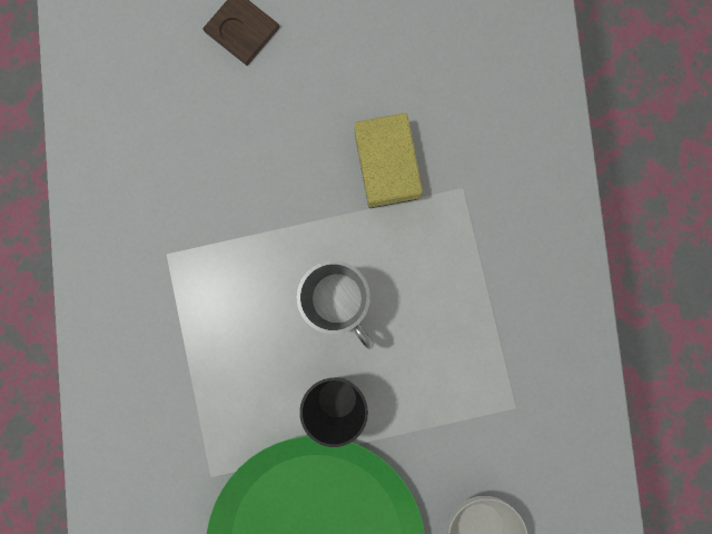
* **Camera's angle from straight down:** 4°
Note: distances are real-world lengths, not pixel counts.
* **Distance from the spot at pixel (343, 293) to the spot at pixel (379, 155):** 17.0 centimeters
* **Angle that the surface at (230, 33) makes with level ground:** 1°
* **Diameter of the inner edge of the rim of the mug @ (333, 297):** 7.0 centimeters
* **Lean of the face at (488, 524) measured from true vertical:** 90°
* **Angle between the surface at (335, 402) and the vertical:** 90°
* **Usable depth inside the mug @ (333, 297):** 8.6 centimeters
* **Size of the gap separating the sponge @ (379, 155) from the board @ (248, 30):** 16.1 centimeters
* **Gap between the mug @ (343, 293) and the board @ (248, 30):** 28.0 centimeters
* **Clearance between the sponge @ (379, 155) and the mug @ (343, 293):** 8.1 centimeters
